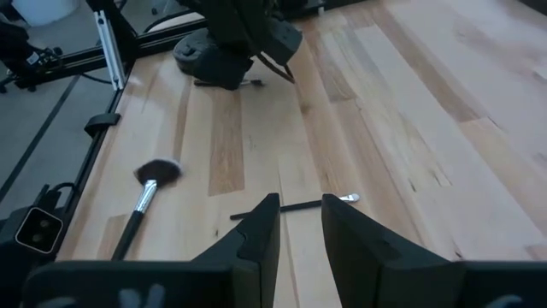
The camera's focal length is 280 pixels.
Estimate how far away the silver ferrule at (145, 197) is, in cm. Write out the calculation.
True size ≈ 4.2 cm
Endpoints: (140, 210), (153, 180)
Apparent size = √((153 − 140)² + (210 − 180)²) = 33 px
Depth = focal length × true size ÷ apparent size = 280 × 4.2 ÷ 33 = 35.6 cm
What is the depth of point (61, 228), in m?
0.335
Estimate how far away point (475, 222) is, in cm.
25.6
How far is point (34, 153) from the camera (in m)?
1.895
